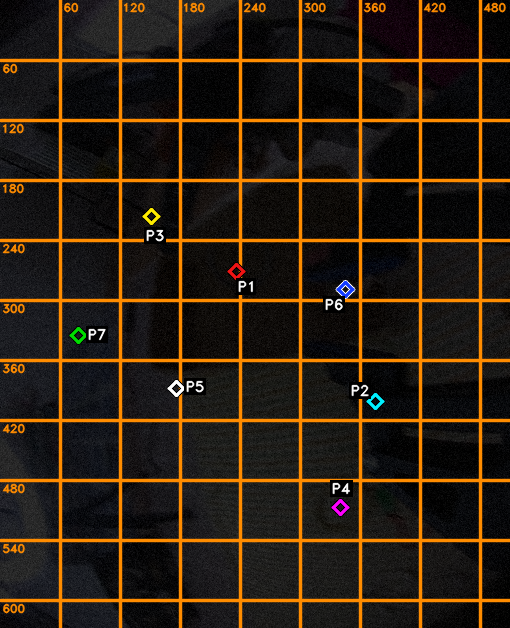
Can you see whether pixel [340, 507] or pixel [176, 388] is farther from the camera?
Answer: Pixel [176, 388].
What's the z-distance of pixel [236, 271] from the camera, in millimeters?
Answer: About 303 mm.
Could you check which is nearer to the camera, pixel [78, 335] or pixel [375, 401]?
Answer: Pixel [375, 401].
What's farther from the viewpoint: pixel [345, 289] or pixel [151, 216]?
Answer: Pixel [151, 216].
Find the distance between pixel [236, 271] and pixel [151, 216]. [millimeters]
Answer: About 1467 mm.
